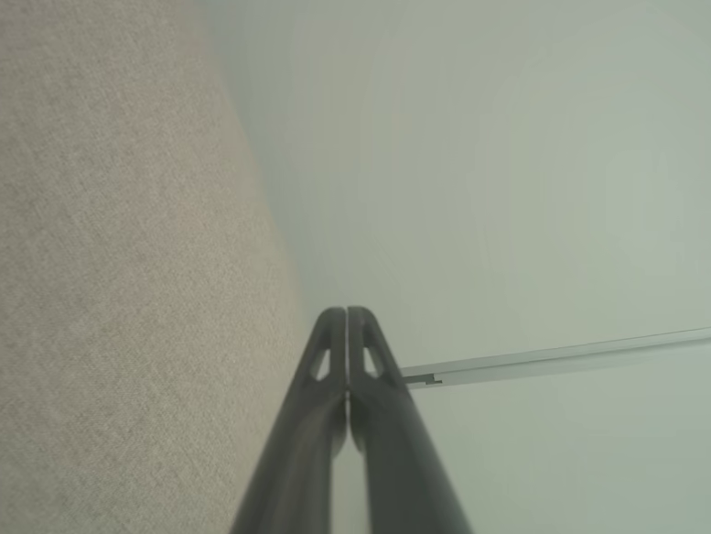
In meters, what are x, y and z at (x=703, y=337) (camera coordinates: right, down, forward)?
(0.666, 0.135, 0.842)

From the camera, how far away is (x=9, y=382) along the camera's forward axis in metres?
0.14

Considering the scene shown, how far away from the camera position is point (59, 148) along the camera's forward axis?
18.1 centimetres

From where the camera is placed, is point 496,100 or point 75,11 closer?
point 75,11

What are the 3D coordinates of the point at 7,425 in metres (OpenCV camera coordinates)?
(-0.113, 0.051, 0.139)

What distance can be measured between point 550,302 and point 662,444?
0.48 metres

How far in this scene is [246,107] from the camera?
0.70 meters

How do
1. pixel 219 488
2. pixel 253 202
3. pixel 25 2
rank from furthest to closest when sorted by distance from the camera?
pixel 253 202 > pixel 219 488 > pixel 25 2

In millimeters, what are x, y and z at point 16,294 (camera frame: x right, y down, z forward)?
(-116, 9, 150)

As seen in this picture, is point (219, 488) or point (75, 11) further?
point (219, 488)

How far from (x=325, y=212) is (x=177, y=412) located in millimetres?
579

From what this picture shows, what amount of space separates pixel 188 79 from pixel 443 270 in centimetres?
58.7

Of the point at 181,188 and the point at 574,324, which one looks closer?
the point at 181,188

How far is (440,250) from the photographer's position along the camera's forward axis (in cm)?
79.5

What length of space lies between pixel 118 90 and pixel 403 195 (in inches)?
22.28

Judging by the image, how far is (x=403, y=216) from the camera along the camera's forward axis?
77.1 cm

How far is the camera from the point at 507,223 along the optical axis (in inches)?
30.17

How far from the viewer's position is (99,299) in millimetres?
185

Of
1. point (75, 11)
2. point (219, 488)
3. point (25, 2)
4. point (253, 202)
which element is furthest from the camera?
point (253, 202)

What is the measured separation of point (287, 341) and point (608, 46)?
612 mm

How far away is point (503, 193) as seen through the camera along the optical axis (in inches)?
29.25

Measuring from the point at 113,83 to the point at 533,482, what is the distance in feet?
3.78

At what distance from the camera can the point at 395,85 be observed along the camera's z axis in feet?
2.23
